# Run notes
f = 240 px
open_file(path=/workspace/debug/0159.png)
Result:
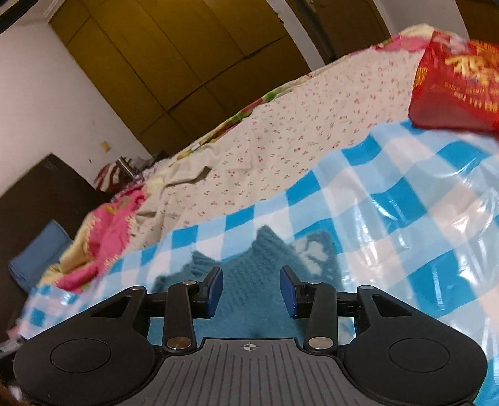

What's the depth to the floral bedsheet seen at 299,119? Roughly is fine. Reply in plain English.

Estimated at 60 cm.

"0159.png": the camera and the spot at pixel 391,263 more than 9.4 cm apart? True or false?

True

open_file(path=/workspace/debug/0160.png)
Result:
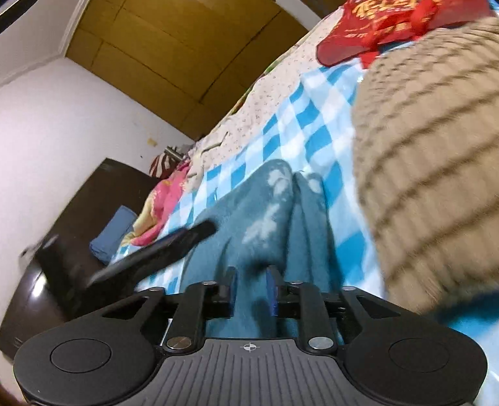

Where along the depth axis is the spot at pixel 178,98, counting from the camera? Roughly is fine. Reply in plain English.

225 cm.

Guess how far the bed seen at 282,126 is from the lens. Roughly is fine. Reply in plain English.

Its depth is about 51 cm.

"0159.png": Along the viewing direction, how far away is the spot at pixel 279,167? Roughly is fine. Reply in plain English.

The camera is 48 cm from the spot at pixel 279,167.

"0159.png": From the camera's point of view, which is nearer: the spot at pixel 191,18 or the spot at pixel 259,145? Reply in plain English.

The spot at pixel 259,145 is nearer the lens.

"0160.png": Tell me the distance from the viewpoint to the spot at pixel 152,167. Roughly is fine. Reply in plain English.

Its depth is about 182 cm.

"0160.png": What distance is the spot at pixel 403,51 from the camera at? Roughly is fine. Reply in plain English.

Close to 17 cm.

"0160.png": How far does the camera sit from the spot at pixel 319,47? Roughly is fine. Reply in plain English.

About 42 cm from the camera.

